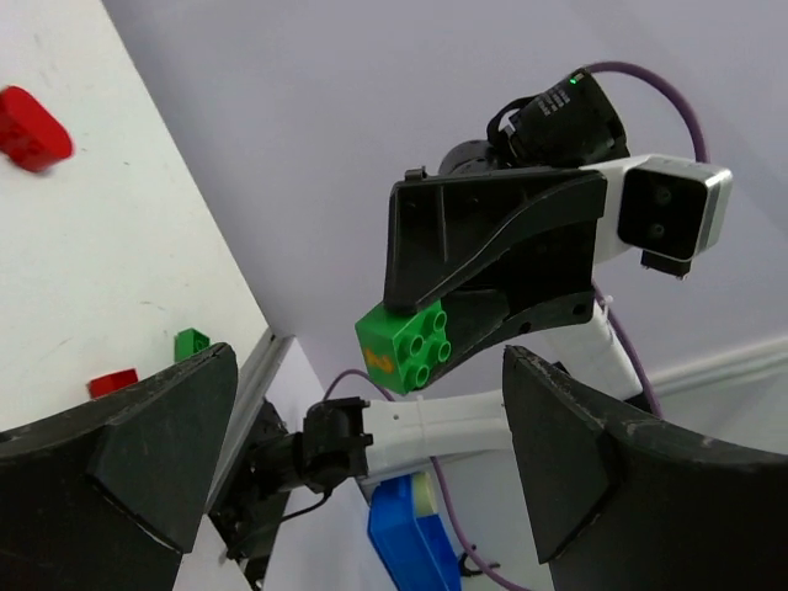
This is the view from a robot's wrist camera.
Which way, right or left, should the robot turn its wrist to bring the red lego at (33, 140) to the middle of the picture?
Left.
Suppose the wrist-camera picture is spun 180 degrees. Of the green brick at (403, 347) or the red lego at (33, 140), which ends up closer to the image's top?
The green brick.
If a tool sweeps the red lego at (33, 140) rightward in the camera image, does the red lego at (33, 140) get closer to the green brick at (403, 347)?
Yes.
Which of the red lego at (33, 140) or the green brick at (403, 347) has the larger y coordinate if y increases downward in the image?
The green brick.
Does the red lego at (33, 140) fall short of being as far from the camera as the green brick at (403, 347)?
No.
